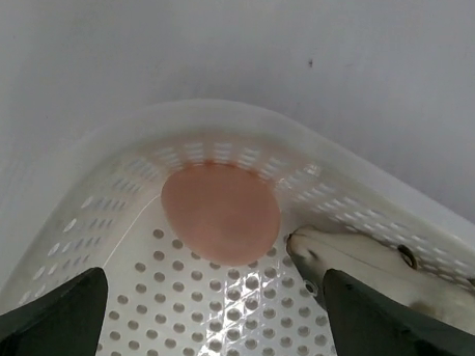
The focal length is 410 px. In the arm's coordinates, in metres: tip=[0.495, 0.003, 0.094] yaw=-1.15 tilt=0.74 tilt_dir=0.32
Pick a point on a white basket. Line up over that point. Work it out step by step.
White basket: pixel (232, 117)
Spot straight below the gripper: (209, 254)
Error right in the picture ≈ 0.010 m
Error up in the picture ≈ 0.067 m
Picture right, in the arm's axes = (cos(yaw), sin(yaw)) = (cos(-1.15), sin(-1.15)) = (0.408, -0.913)
Picture up, in the arm's axes = (-sin(yaw), cos(yaw)) = (0.913, 0.408)
Move = error right * picture right + error up * picture up = 0.010 * (0.408, -0.913) + 0.067 * (0.913, 0.408) = (0.065, 0.018) m
Goal = tip + move = (0.495, 0.003) + (0.065, 0.018) = (0.560, 0.021) m
Length of the move = sqrt(0.065^2 + 0.018^2) = 0.067 m
Lined up to begin with (within 0.02 m)? 0.067 >= 0.02, so no
